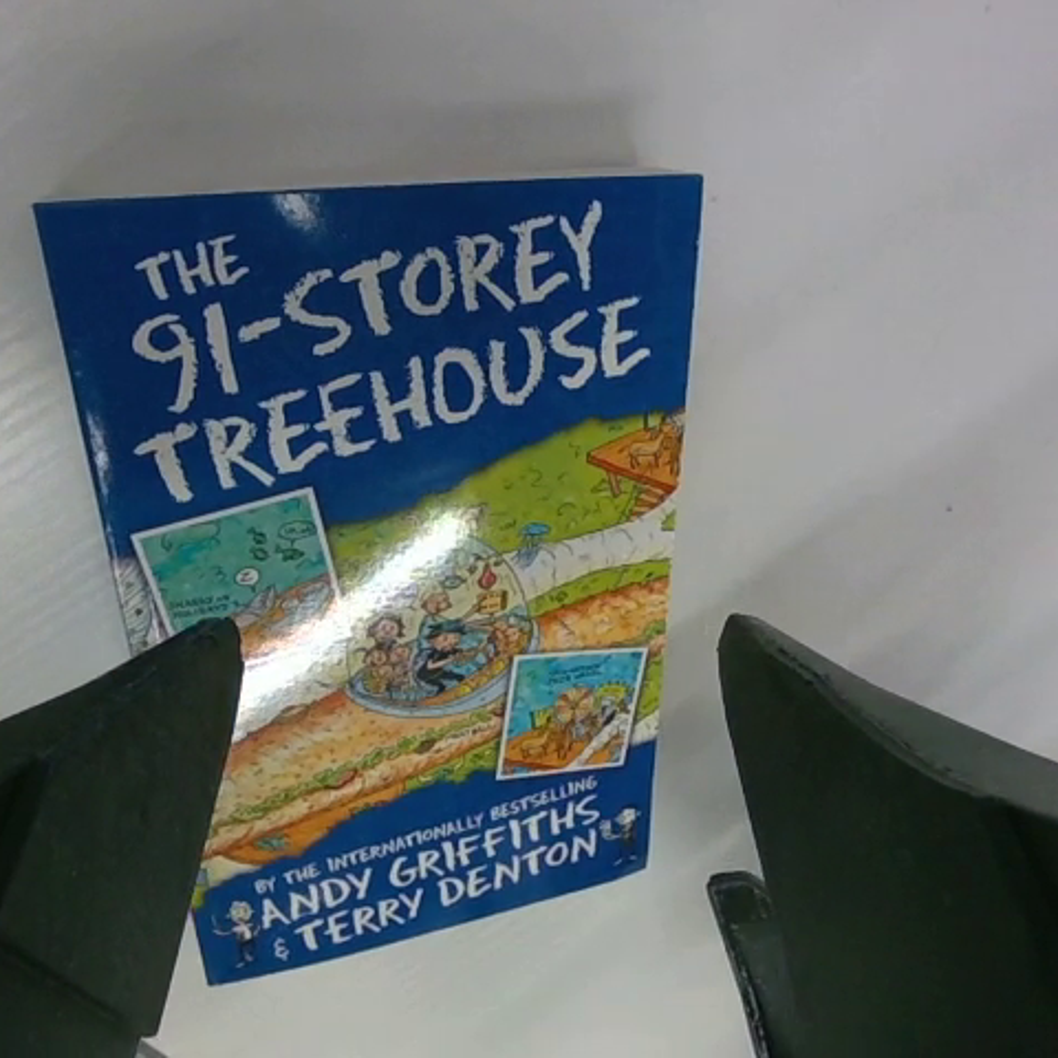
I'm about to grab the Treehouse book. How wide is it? 5.1 inches
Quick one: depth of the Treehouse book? 7.1 inches
